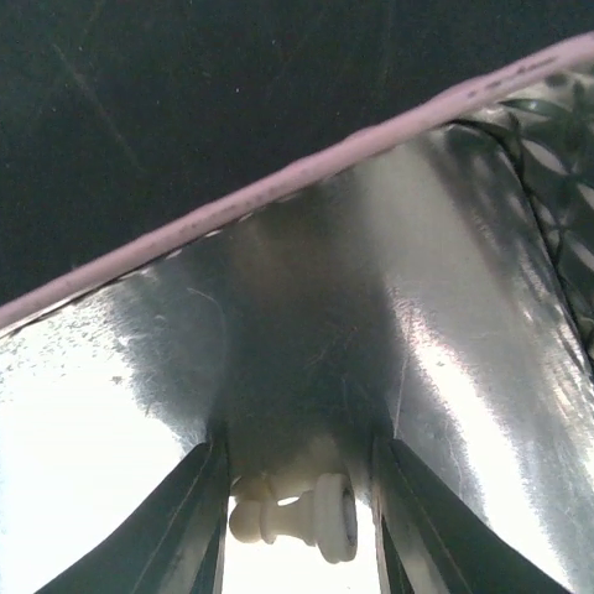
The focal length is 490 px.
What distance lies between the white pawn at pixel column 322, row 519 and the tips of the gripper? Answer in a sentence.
Measured from the fingertips, the white pawn at pixel column 322, row 519 is 0.011m away.
